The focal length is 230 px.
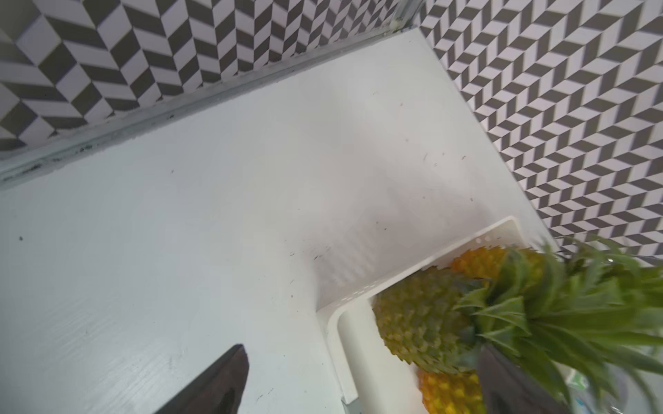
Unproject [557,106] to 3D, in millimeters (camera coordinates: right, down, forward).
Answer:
(374, -188, 409)

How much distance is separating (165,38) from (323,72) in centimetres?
21.9

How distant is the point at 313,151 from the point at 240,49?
0.14m

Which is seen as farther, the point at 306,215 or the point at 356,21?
the point at 356,21

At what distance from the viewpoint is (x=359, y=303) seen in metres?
0.29

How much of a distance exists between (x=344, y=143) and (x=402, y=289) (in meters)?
0.22

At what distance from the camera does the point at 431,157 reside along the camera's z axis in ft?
1.43

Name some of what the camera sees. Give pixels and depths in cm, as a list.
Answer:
- greener pineapple (423, 323): 22.1 cm

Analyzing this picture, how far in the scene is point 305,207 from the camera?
30.7 centimetres

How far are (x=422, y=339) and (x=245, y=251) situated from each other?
20.5cm

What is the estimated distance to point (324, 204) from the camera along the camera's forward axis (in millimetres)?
319

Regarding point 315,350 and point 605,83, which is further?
point 605,83

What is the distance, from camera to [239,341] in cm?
23.9

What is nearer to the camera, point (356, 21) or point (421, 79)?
point (356, 21)

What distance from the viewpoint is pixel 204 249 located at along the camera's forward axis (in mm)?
249

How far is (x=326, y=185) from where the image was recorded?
328mm

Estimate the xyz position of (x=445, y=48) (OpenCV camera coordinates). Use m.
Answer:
(0.206, -0.330, 0.478)

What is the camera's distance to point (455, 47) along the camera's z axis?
0.47 m
